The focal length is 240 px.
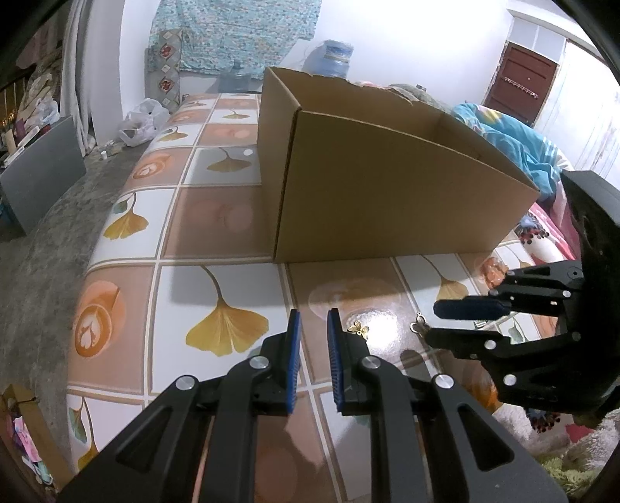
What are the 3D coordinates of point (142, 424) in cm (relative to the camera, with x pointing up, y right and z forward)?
(-4.7, -4.8, 4.3)

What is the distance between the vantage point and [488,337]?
11.1cm

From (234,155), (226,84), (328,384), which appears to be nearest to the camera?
(328,384)

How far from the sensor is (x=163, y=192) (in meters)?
0.20

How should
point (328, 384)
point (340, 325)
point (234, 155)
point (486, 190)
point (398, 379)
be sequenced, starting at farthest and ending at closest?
point (234, 155)
point (486, 190)
point (328, 384)
point (340, 325)
point (398, 379)

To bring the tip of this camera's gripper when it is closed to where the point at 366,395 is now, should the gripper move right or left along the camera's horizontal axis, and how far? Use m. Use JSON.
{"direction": "right", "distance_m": 0.019}

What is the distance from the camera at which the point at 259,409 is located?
0.07m

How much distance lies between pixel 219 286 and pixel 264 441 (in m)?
0.10

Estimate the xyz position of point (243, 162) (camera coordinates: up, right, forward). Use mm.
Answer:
(118, -80, 263)

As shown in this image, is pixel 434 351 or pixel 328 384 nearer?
pixel 328 384

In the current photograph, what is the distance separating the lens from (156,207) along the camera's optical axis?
187 millimetres

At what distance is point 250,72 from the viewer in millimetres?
1470

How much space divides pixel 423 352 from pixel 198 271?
0.578ft

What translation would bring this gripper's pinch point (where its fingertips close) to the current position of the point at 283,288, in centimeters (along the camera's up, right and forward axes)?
(1.5, -1.9, 3.7)

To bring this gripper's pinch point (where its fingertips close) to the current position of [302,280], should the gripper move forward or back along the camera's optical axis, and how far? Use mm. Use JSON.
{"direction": "forward", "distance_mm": 44}

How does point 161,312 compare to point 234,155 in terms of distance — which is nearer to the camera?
point 161,312

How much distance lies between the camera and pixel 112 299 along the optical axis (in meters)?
0.12

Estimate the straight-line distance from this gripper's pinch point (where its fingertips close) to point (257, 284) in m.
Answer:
0.05

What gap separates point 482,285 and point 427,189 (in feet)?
0.50

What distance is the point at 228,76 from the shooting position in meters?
1.41

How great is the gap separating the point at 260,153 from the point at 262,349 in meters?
0.22

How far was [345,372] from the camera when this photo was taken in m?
0.08

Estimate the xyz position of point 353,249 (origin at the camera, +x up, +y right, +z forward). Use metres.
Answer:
(0.009, 0.034, 0.186)

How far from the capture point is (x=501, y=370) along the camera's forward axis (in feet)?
0.29

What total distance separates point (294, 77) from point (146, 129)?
4.864ft

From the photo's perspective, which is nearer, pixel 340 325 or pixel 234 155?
pixel 340 325

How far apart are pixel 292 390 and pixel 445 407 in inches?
1.98
